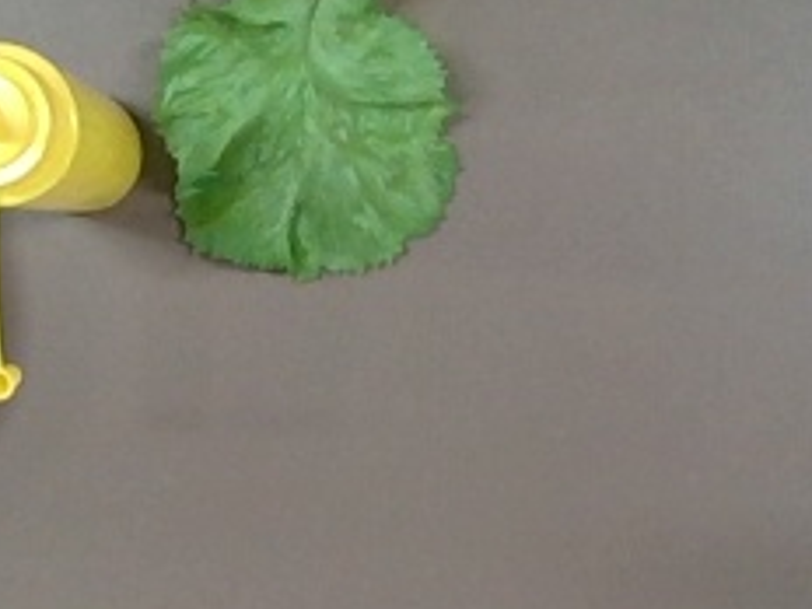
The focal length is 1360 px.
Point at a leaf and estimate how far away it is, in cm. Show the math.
Location: (302, 99)
Edges: (157, 100), (428, 43)
Apparent size = sqrt((428 - 157)^2 + (100 - 43)^2) = 277 px
Real size: about 10.5 cm
Depth = focal length * real size / apparent size = 1360 * 10.5 / 277 = 51.6 cm
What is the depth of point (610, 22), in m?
0.54
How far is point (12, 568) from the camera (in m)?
0.56
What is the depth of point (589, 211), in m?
0.55
